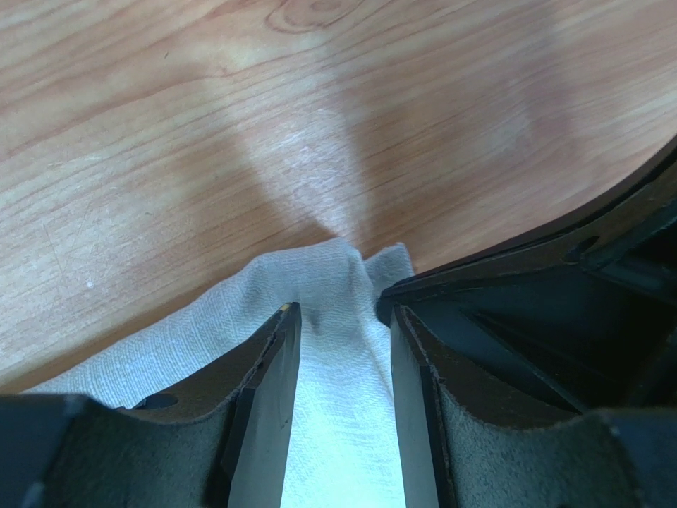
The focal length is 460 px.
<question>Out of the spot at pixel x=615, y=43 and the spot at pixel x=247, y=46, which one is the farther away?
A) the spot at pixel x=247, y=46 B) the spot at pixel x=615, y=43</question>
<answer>B</answer>
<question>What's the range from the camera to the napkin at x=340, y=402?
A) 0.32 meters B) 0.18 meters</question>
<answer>B</answer>
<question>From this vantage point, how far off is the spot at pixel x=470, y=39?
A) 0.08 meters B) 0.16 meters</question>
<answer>B</answer>
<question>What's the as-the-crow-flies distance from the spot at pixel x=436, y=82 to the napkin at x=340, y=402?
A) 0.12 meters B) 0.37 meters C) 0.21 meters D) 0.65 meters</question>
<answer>A</answer>
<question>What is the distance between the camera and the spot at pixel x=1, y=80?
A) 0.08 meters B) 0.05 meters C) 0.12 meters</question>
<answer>C</answer>
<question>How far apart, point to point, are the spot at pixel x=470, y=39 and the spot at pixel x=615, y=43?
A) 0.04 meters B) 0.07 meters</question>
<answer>B</answer>
